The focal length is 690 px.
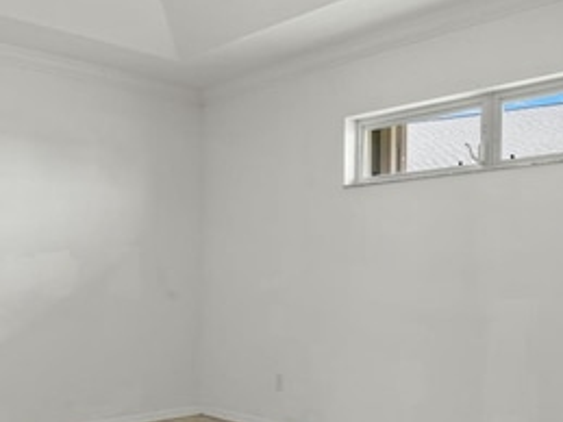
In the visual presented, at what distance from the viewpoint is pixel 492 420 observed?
3675 mm

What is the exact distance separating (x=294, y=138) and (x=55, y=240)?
73.5 inches

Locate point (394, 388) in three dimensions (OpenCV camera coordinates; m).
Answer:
(0.72, 1.12, 4.22)

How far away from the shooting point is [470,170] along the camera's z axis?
396cm

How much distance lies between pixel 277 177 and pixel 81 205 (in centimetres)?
145

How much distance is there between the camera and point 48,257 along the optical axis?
495 centimetres

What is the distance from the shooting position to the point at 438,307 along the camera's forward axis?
402cm

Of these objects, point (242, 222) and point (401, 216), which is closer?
point (401, 216)

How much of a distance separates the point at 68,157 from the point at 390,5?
2550 mm

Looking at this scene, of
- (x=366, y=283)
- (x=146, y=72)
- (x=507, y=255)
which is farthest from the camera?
(x=146, y=72)

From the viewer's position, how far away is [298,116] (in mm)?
5096

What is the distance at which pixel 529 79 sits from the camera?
373 cm

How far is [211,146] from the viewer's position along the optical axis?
582 centimetres

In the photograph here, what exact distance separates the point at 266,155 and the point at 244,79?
64cm

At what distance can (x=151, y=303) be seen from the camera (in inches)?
215

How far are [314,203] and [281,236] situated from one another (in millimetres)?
396

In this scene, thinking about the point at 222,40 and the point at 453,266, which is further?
the point at 222,40

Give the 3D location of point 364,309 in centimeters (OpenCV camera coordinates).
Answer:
(55, 66, 447)

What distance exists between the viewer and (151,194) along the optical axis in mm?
5572

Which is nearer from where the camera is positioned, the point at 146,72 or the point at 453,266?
the point at 453,266

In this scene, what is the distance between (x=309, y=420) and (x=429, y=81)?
2.42m

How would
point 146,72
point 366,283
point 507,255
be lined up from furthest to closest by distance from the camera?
point 146,72 > point 366,283 > point 507,255

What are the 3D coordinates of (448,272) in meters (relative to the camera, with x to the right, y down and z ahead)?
(0.99, 0.37, 3.99)
